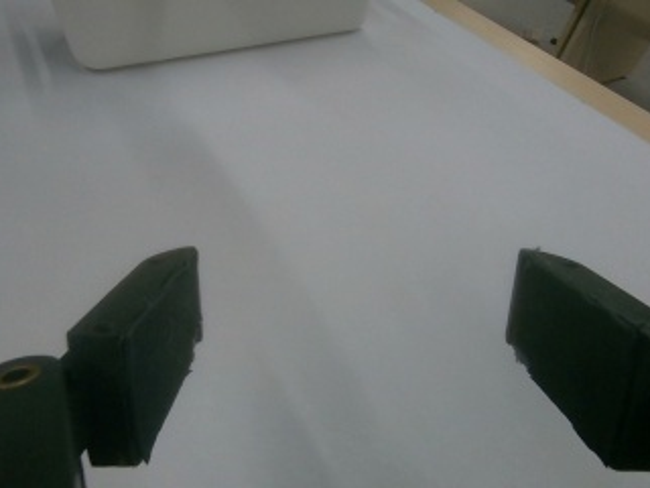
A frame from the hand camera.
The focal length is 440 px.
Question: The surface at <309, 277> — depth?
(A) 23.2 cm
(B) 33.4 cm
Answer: (A)

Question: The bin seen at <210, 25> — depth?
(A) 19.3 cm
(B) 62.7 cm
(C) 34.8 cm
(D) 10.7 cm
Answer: (C)

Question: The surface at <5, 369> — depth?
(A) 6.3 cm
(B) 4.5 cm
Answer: (A)

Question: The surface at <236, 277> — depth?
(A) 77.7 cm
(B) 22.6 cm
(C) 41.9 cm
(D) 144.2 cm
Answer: (B)

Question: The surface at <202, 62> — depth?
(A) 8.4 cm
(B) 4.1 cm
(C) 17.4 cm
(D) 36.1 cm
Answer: (D)

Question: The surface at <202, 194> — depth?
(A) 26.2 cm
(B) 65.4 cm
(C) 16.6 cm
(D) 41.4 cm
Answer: (A)

